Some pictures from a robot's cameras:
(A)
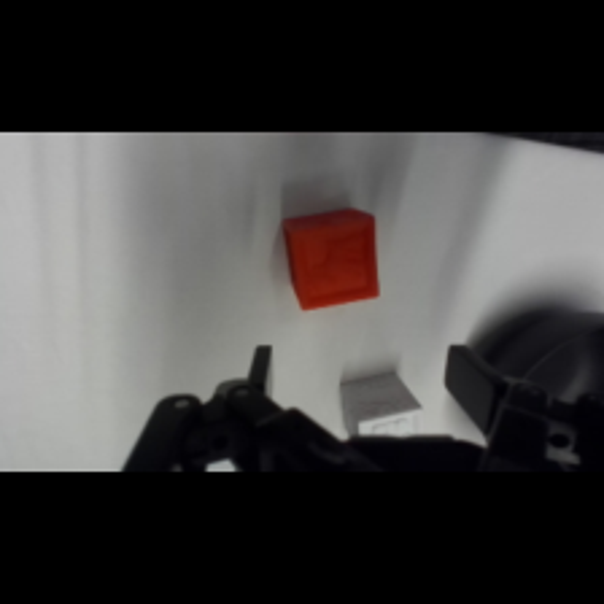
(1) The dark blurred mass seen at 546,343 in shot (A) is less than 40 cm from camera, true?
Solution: yep
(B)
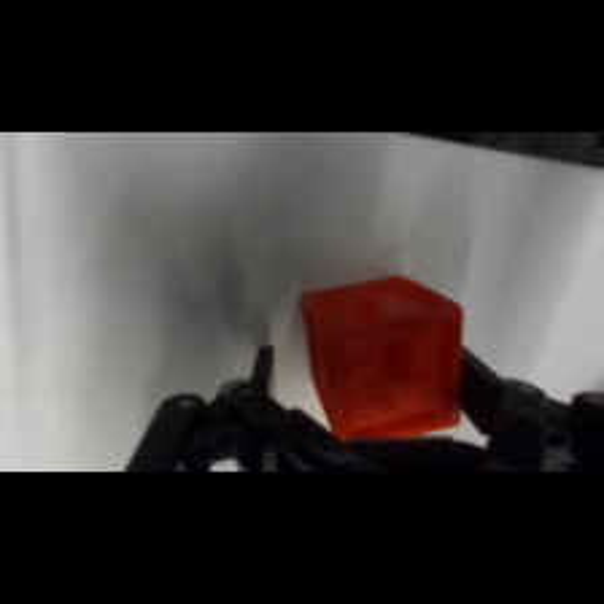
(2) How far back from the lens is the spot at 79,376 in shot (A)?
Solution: roughly 26.6 cm
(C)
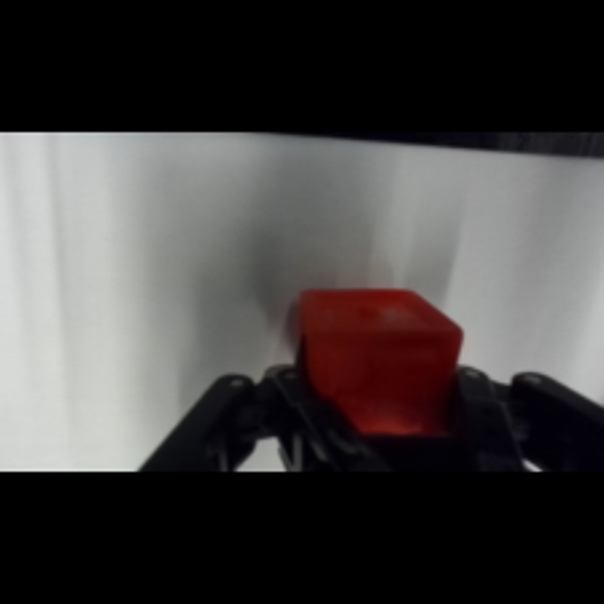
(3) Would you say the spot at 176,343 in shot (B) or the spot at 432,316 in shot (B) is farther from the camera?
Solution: the spot at 176,343 in shot (B)
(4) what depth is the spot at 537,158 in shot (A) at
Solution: roughly 25.4 cm
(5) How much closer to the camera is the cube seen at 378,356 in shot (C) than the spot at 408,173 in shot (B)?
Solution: 4.0 cm
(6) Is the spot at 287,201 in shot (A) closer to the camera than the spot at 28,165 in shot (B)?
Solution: nope
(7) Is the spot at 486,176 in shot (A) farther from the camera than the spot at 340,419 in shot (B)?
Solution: yep
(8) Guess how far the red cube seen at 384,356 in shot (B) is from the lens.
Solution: roughly 11.7 cm
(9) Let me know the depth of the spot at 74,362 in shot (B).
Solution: roughly 15.4 cm
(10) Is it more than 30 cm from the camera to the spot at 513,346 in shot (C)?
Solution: nope
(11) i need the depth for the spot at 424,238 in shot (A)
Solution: roughly 26.5 cm
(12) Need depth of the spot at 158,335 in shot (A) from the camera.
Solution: roughly 26.3 cm
